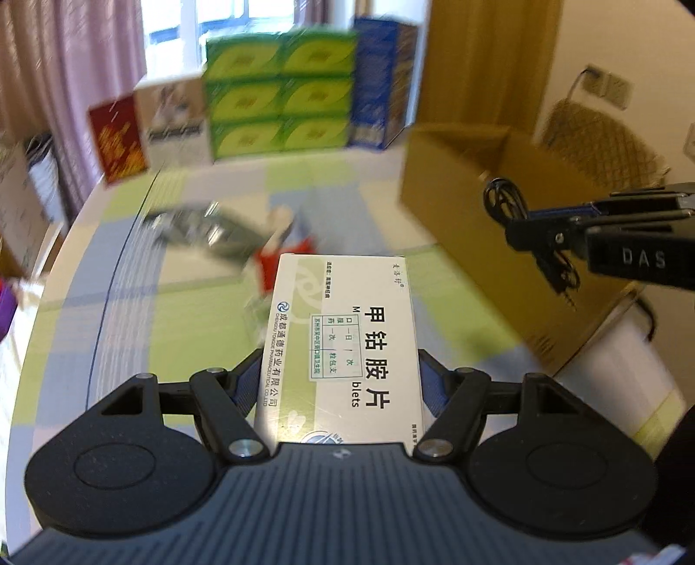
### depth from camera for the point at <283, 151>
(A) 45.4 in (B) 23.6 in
B

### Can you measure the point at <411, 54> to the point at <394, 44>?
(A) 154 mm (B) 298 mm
A

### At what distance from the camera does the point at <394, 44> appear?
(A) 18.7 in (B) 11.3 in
A

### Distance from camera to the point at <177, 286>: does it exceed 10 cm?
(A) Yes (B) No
A

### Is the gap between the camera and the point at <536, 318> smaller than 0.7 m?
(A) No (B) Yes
B

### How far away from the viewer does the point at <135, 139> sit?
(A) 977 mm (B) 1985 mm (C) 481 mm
C

